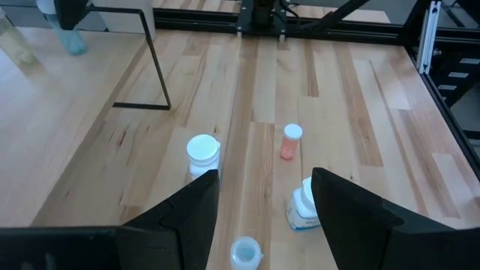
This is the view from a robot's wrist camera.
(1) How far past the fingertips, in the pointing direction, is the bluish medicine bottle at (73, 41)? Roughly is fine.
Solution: 22 cm.
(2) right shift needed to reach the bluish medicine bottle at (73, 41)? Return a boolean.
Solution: False
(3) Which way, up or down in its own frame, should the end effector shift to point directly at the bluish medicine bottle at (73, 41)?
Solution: Up.
